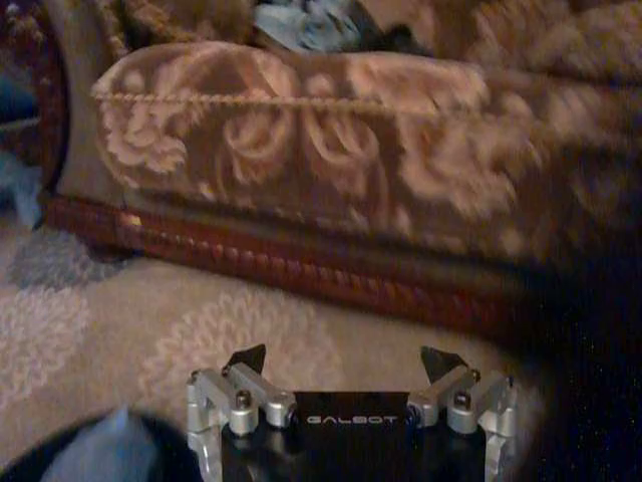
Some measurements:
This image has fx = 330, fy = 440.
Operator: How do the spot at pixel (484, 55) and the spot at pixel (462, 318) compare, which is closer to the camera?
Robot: The spot at pixel (462, 318)
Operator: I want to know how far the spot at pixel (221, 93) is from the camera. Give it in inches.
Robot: Approx. 23.9 inches
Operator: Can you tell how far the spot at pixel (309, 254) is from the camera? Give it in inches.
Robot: Approx. 30.7 inches
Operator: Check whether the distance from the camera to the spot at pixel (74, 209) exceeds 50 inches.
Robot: No
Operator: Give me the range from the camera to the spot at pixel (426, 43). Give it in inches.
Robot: Approx. 40.7 inches
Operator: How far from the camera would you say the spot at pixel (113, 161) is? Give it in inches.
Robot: Approx. 27.2 inches
